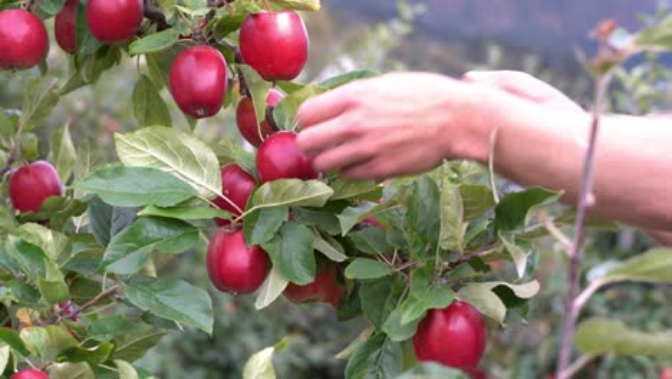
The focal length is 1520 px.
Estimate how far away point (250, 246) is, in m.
1.52
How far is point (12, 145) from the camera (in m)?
1.89
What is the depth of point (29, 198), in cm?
183.0
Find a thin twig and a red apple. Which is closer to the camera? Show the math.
Thin twig: at (491, 164), depth: about 131.3 cm
Red apple: at (200, 81), depth: about 162.5 cm
Comparison: 131.3 < 162.5
Closer: thin twig
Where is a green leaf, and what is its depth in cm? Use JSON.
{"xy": [137, 187], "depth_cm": 150.5}
